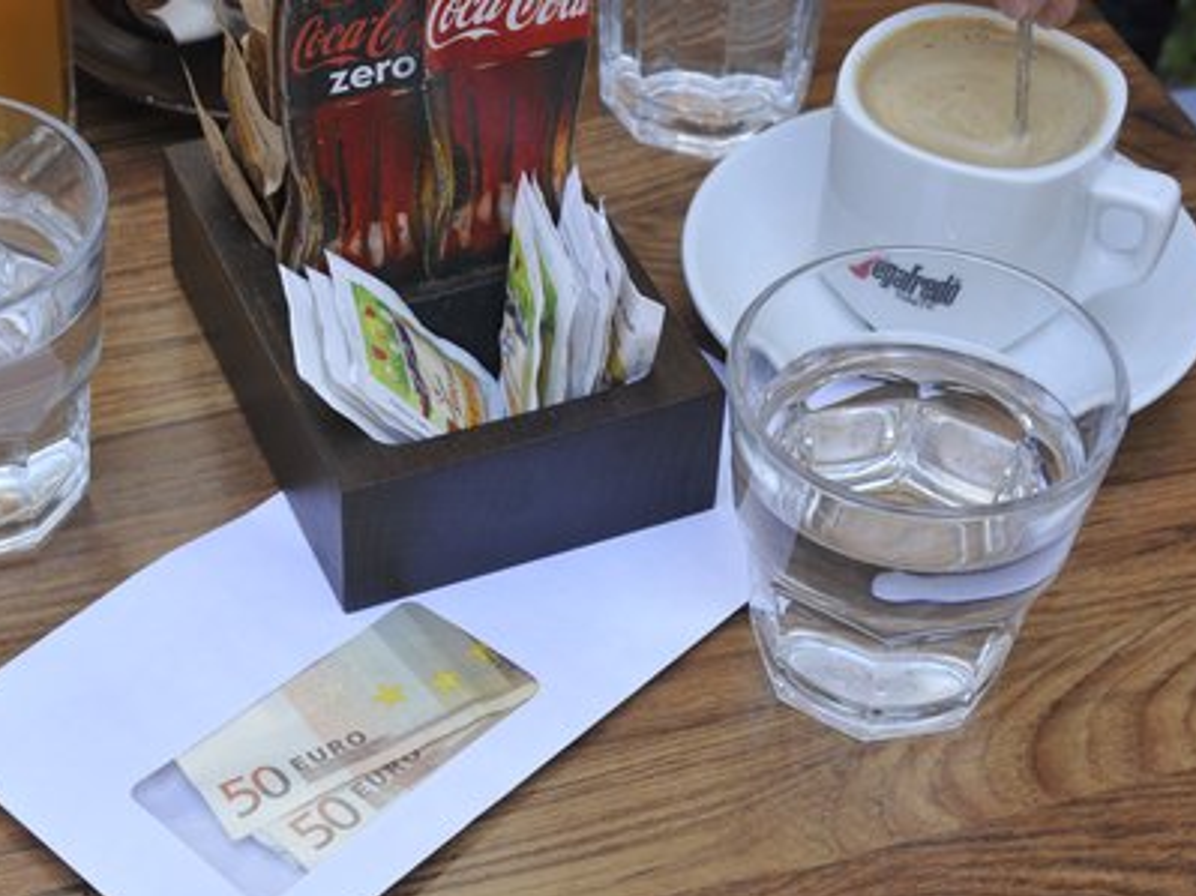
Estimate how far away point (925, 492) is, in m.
0.520
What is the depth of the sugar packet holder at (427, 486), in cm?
64.1
